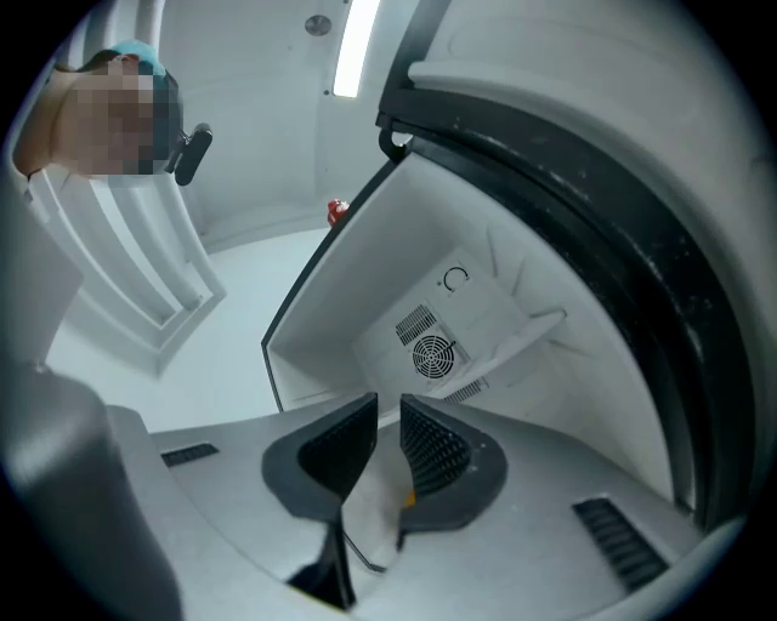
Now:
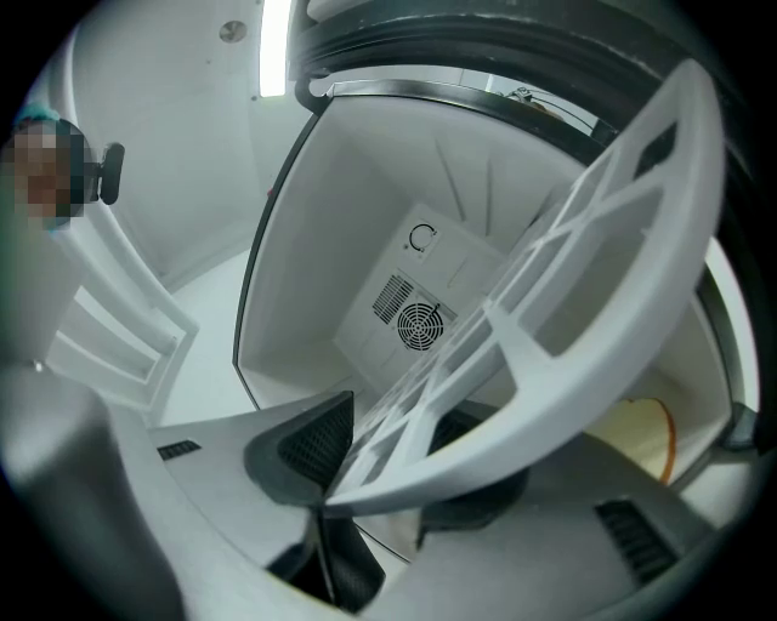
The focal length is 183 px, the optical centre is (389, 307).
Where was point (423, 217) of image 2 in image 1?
[460, 261]
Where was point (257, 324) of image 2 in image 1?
[297, 318]
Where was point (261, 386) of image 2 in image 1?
[283, 371]
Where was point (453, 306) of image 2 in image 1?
[467, 347]
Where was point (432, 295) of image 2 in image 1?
[451, 332]
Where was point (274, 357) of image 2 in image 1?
[300, 347]
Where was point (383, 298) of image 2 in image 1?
[406, 322]
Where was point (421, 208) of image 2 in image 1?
[461, 252]
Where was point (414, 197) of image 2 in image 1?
[458, 242]
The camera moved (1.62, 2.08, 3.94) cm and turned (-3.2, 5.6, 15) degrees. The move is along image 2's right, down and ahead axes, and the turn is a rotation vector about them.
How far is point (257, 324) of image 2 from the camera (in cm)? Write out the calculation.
Match in image 1: (297, 318)
Lens distortion: too large to triangulate
Depth ~ 22.0 cm
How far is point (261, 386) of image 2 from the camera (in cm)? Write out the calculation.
Match in image 1: (283, 371)
Lens distortion: too large to triangulate
Depth ~ 23.7 cm
